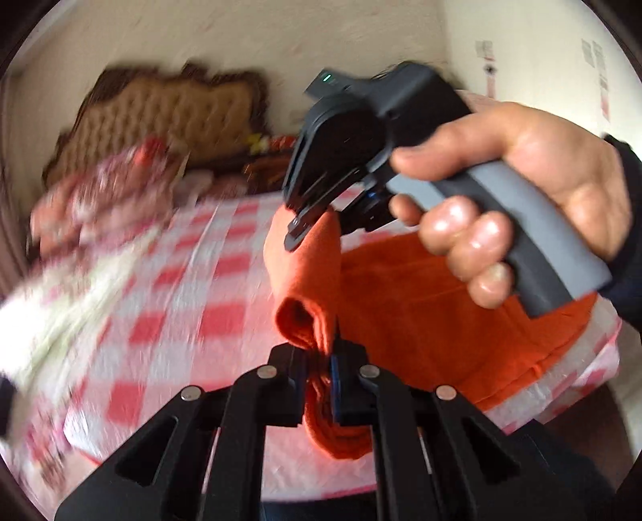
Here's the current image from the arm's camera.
Distance between the surface at (246,283) and the surface at (230,135) please
Tell me briefly. approx 50.7 in
How far into the scene is the surface at (147,106), counting from the camera? Tell me briefly. About 39.8 in from the camera.
Which of the surface at (507,247) or the surface at (188,95) is the shorter distance from the camera? Answer in a sentence. I'd say the surface at (507,247).
From the camera, how far is the surface at (528,293)? Tell me briefly. Depth: 2.6 in.
